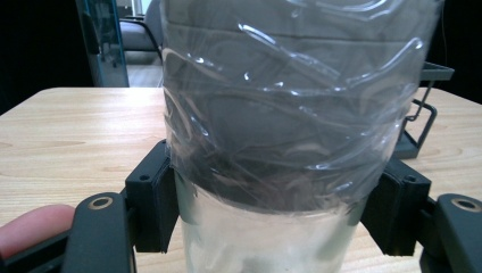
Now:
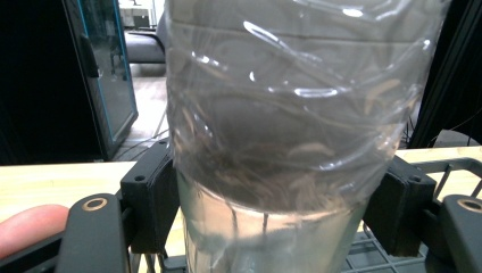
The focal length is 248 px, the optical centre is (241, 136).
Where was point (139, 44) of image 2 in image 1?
[128, 32]
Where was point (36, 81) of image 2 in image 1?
[42, 54]
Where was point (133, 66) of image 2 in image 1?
hidden
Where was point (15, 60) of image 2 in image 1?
[22, 33]
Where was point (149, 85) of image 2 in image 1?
[138, 72]
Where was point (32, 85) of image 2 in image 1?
[37, 58]
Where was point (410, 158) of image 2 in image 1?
hidden
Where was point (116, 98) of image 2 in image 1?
[112, 77]
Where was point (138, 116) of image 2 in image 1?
hidden
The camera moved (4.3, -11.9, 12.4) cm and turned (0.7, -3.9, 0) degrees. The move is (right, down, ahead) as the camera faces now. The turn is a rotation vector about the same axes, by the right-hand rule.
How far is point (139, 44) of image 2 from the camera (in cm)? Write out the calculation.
Same point in image 1: (128, 32)
Lens distortion: small
Corrected for the turn = (128, 32) rotated by (-0.7, 3.9, 0) degrees = (148, 38)
Parallax in x = 148 - 139 = 9 px, too small to triangulate
Depth ≈ 266.2 cm
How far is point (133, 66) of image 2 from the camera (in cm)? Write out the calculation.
Same point in image 1: hidden, so can't triangulate
Depth ≈ 341.2 cm
